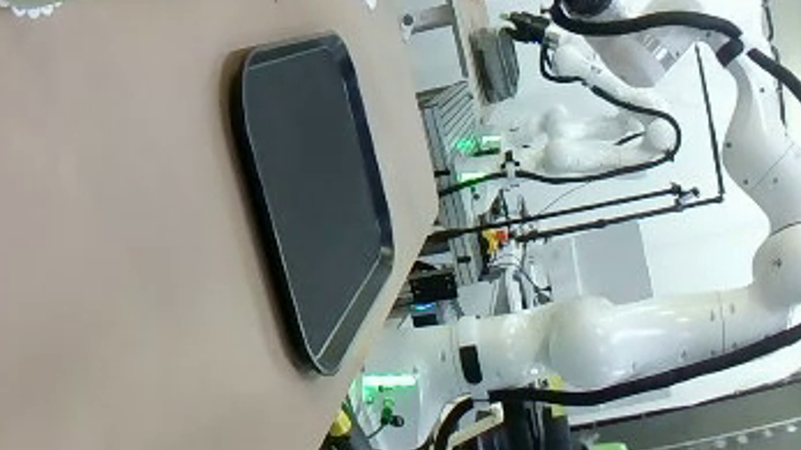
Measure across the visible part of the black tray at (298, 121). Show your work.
Real size ≈ 27.7 cm
Edges: (280, 45), (352, 341)
Apparent size = √((352 − 280)² + (341 − 45)²) = 305 px
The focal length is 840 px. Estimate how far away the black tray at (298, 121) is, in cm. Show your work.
Depth = focal length × real size ÷ apparent size = 840 × 27.7 ÷ 305 = 76.3 cm
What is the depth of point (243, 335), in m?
0.545
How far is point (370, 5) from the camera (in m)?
1.202
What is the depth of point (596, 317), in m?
1.081
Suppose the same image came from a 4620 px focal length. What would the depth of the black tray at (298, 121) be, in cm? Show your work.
Depth = focal length × real size ÷ apparent size = 4620 × 27.7 ÷ 305 = 419.6 cm
